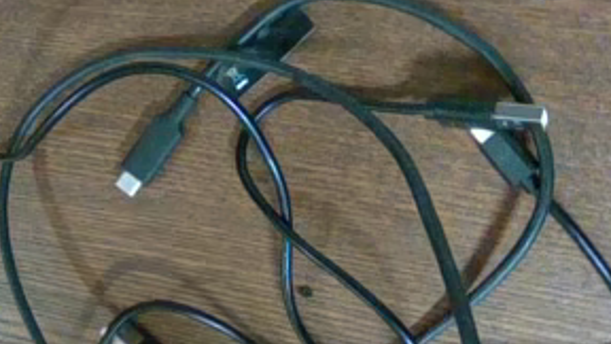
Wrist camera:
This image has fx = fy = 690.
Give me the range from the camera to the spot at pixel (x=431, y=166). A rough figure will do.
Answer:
23 cm.
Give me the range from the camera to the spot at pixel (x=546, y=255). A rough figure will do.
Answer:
23 cm.
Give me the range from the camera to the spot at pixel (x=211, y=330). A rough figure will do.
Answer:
24 cm.
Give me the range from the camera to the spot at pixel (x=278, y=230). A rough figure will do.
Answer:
23 cm.
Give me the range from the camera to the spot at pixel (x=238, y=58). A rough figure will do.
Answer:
23 cm.
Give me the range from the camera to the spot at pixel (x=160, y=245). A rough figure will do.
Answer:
24 cm.
